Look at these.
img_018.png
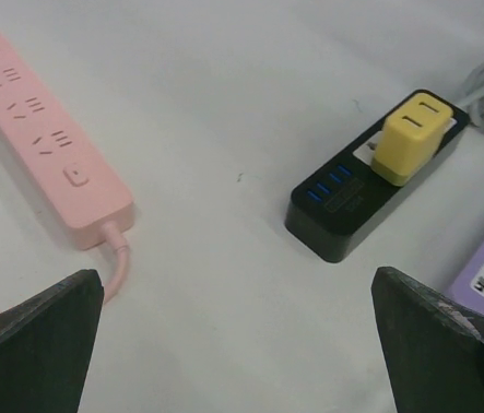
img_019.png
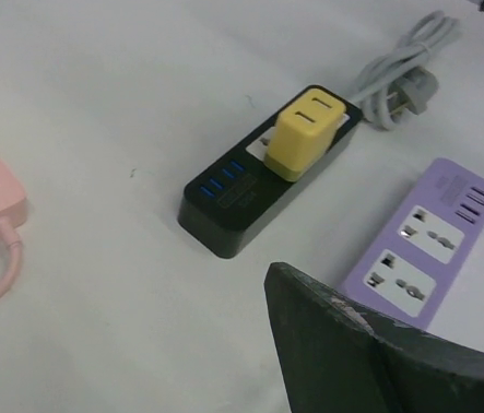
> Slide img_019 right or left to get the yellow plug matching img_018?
right
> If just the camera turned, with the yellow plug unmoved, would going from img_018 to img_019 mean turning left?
no
